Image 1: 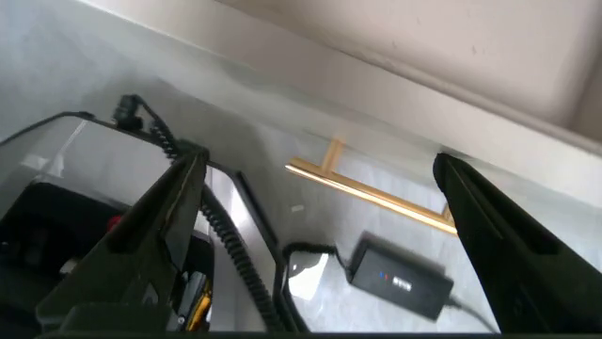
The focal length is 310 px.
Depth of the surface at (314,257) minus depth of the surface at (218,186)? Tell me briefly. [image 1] Estimated 26.2 cm.
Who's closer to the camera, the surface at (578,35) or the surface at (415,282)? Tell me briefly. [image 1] Going with the surface at (578,35).
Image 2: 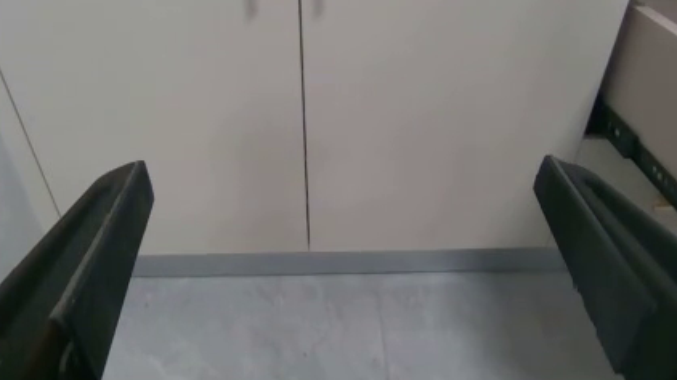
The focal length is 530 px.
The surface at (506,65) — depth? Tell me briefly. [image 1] Roughly 29.3 cm from the viewpoint.
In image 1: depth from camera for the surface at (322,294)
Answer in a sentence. That's 70.9 cm.
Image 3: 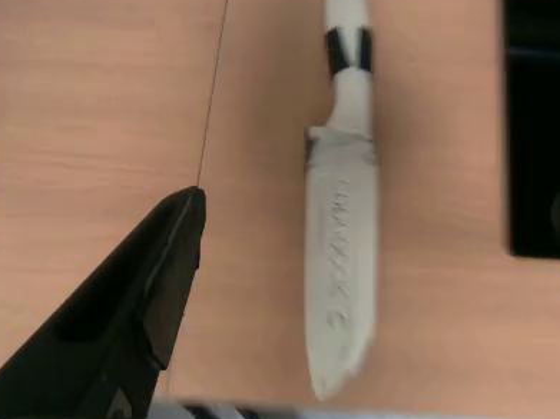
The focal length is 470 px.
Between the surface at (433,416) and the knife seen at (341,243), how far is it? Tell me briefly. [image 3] Around 11.5 cm.
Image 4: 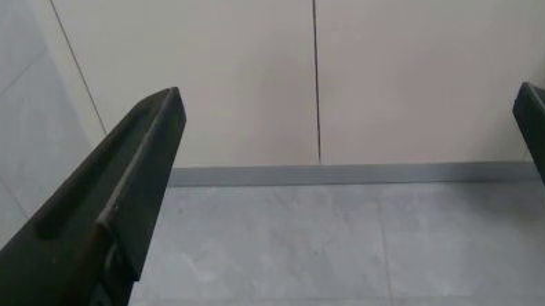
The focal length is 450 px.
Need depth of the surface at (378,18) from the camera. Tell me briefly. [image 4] About 67.6 cm.
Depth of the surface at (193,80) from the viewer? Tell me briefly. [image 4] Somewhere near 78.2 cm.
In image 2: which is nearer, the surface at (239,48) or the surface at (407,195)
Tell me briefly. Closer: the surface at (239,48)
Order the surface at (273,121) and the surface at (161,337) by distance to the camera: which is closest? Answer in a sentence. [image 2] It looks like the surface at (273,121) is nearer.
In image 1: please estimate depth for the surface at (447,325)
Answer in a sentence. The surface at (447,325) sits about 70.9 cm away.
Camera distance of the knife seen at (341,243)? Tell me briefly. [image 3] Somewhere near 28.2 cm.
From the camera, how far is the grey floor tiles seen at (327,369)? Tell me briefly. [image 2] 83.4 cm.
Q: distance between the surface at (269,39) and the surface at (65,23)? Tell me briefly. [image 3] Approximately 15.1 cm.
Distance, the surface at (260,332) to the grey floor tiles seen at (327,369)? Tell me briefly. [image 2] Best guess: 13.8 cm.
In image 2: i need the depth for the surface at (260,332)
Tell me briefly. Roughly 89.1 cm.
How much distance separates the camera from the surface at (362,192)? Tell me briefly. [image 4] About 99.5 cm.
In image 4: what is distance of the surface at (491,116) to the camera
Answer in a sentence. It's 79.1 cm away.
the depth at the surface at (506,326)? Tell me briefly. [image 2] Roughly 91.8 cm.
